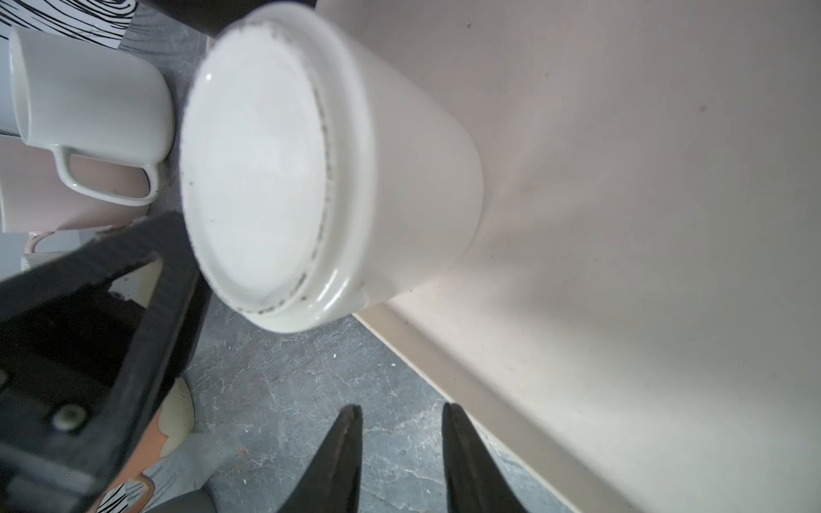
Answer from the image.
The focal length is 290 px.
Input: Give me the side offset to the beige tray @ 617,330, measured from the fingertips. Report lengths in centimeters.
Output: 7.8 centimeters to the right.
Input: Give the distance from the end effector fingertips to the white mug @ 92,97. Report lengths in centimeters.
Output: Approx. 32.4 centimeters.
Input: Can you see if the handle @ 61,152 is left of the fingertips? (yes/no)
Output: Yes.
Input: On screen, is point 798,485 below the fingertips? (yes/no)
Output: Yes.
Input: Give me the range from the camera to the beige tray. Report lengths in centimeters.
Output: Approx. 10.1 centimeters.
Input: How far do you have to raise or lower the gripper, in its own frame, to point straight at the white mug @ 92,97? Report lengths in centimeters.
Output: 9.0 centimeters up.
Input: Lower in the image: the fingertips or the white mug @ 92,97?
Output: The fingertips.
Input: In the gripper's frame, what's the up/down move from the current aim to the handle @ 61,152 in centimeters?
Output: 5.3 centimeters up.
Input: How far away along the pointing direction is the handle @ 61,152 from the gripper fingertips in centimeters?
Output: Approx. 18.3 centimeters.
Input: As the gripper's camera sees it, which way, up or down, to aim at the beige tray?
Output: Up.
